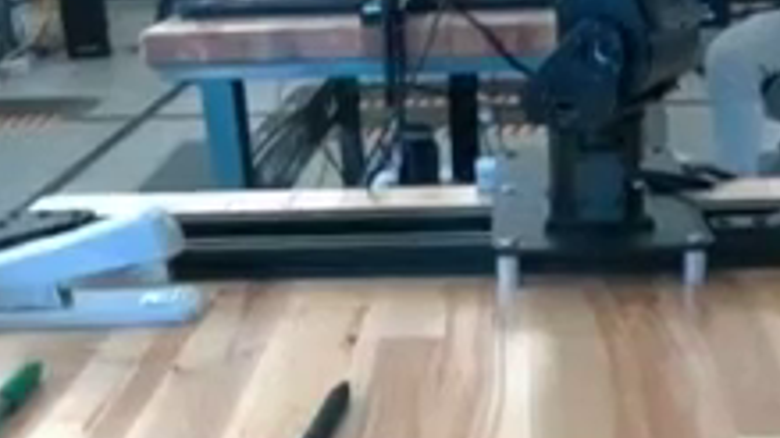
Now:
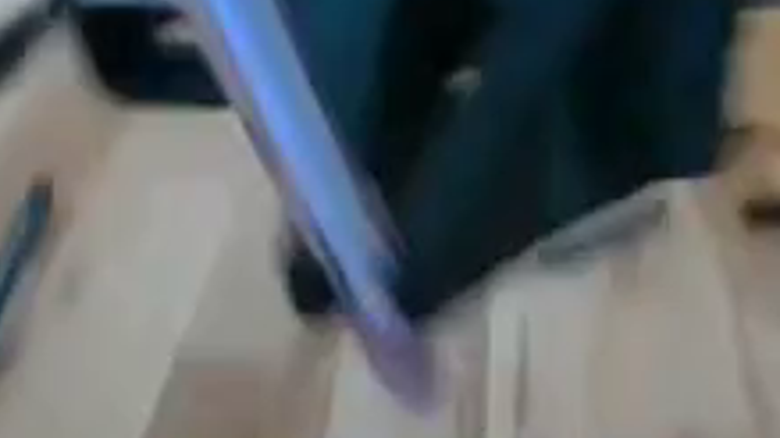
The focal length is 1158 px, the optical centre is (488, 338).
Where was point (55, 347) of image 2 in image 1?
out of view
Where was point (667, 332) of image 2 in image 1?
out of view
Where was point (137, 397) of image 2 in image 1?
out of view
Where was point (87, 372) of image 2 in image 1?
out of view
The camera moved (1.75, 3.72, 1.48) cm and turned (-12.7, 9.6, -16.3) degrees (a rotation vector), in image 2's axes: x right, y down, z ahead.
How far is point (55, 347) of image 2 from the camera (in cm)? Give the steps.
In image 1: out of view, so can't triangulate
Estimated depth ≈ 30.1 cm
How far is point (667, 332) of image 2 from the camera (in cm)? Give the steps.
In image 1: out of view, so can't triangulate
Estimated depth ≈ 39.7 cm
